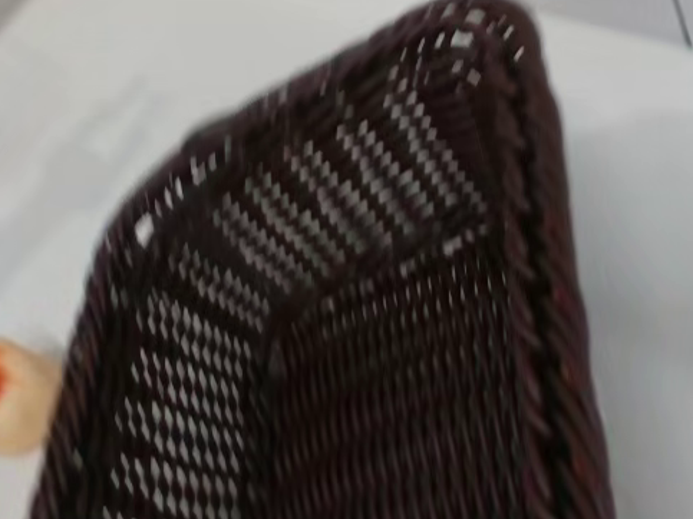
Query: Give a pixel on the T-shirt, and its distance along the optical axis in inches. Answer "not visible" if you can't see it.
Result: not visible
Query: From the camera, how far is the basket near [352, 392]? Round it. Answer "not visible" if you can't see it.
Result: 14 inches.
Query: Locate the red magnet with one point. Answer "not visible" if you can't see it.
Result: not visible
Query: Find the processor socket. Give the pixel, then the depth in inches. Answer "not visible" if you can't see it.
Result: not visible
